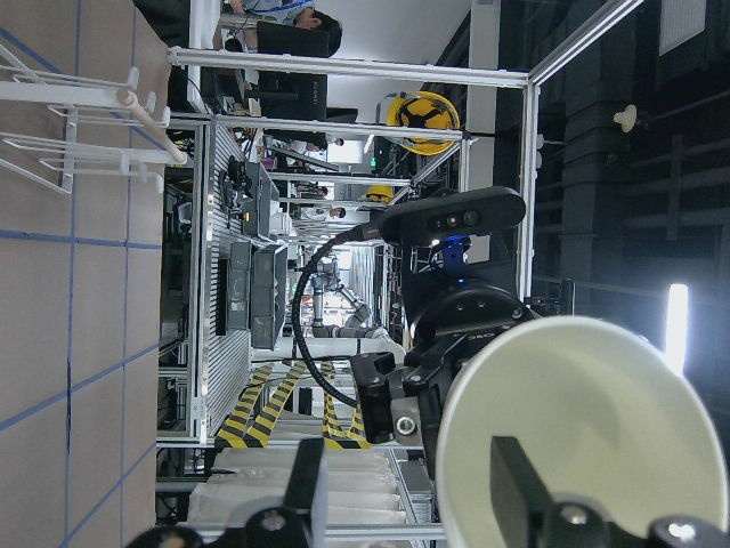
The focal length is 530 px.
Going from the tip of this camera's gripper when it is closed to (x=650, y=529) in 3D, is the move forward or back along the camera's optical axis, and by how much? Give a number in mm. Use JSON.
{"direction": "back", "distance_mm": 53}

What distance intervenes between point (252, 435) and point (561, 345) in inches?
81.28

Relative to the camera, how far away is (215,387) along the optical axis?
2050 mm

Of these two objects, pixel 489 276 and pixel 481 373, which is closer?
pixel 481 373

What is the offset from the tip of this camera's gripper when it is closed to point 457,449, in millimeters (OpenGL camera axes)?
(17, 0, -16)

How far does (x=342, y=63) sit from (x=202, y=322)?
3.404 ft

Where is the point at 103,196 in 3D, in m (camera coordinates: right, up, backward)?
(-0.471, 0.141, -0.940)

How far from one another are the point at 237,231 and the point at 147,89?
115.1 centimetres

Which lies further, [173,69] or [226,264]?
[226,264]

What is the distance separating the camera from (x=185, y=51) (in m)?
1.23

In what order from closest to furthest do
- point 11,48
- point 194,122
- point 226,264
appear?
point 11,48 → point 194,122 → point 226,264

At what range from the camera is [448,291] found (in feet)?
0.98

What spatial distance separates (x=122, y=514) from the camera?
1094 millimetres

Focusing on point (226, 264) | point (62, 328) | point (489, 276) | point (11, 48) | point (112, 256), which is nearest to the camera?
point (489, 276)

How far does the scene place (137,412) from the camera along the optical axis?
1.16 metres

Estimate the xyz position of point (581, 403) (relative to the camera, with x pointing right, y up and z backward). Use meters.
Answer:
(0.076, -0.045, -0.189)

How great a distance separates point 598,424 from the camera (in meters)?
0.19

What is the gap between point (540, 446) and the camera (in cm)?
19.0

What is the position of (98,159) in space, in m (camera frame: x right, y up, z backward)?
(-0.354, 0.153, -0.694)

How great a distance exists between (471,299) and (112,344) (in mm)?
903

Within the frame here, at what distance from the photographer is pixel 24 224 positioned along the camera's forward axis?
694 millimetres

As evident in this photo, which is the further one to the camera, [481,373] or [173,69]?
[173,69]

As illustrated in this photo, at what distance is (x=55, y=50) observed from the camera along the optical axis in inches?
29.42

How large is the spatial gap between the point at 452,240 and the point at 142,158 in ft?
2.03

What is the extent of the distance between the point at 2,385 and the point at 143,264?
1.766 feet

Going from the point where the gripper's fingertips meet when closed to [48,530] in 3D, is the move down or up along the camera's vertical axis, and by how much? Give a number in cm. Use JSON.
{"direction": "down", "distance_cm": 32.0}

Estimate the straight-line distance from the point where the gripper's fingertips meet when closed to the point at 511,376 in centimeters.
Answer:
5.4
